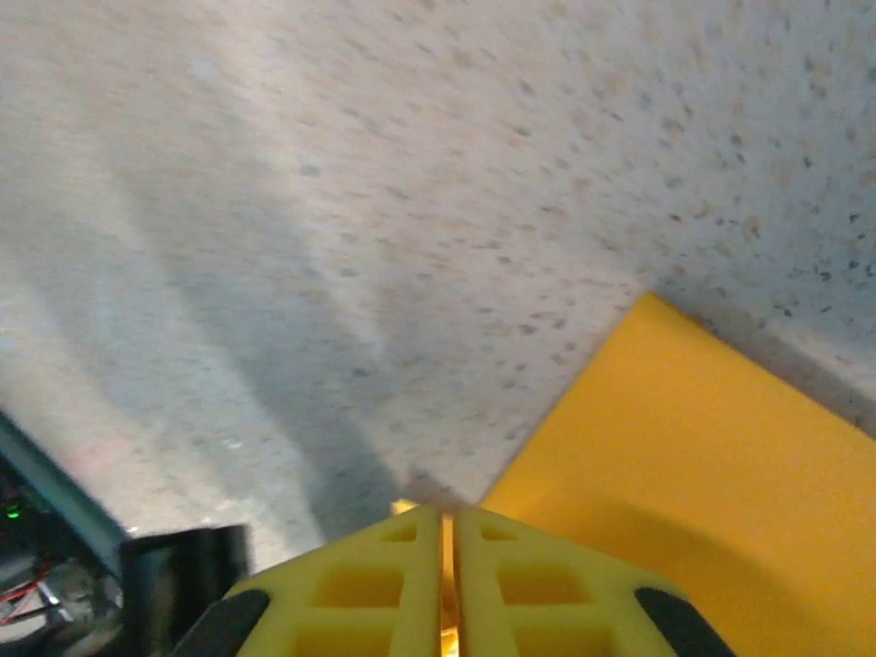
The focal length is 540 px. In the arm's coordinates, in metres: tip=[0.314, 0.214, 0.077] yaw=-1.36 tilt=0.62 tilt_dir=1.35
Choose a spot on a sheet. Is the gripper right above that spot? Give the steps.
Sheet: at (712, 453)
Spot straight below the gripper: (583, 410)
Offset right in the image ≈ 0.034 m
Offset up in the image ≈ -0.005 m
Image right, in the arm's axes = (cos(yaw), sin(yaw)) = (cos(-1.36), sin(-1.36)) = (0.209, -0.978)
Image up, in the arm's axes = (-sin(yaw), cos(yaw)) = (0.978, 0.209)
Move = offset right × image right + offset up × image up = 0.034 × (0.209, -0.978) + (-0.005) × (0.978, 0.209) = (0.002, -0.034) m
Goal = tip + move = (0.314, 0.214) + (0.002, -0.034) = (0.316, 0.180) m
Length of the move = √(0.002² + (-0.034)²) = 0.034 m
Lined up (within 0.02 m)? 0.034 ≥ 0.02, so no
